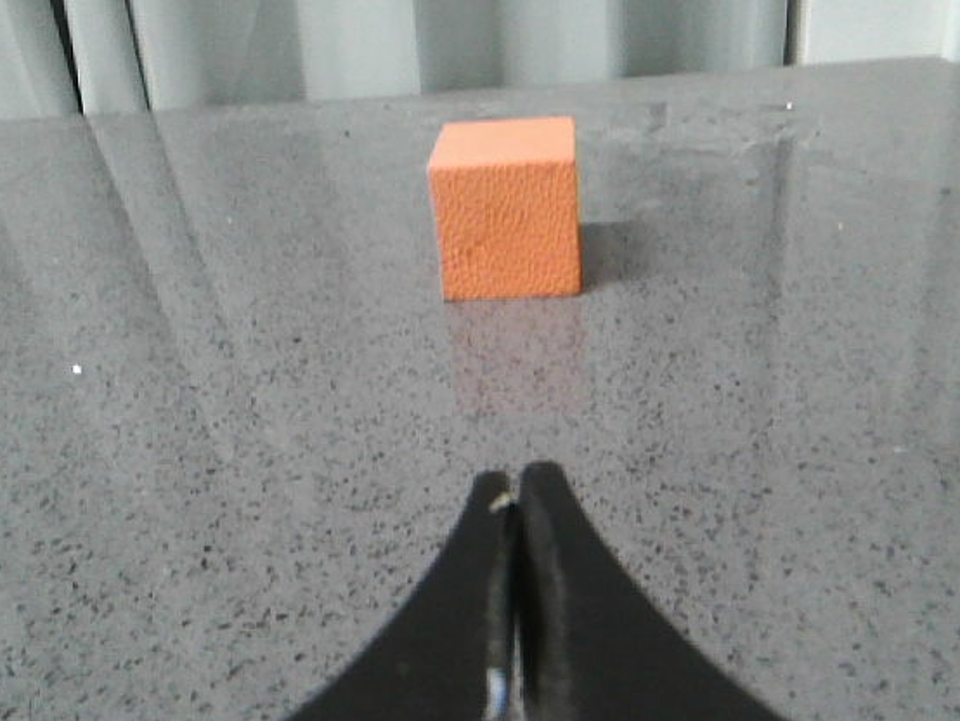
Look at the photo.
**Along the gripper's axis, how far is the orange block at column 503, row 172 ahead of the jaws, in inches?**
About 9 inches

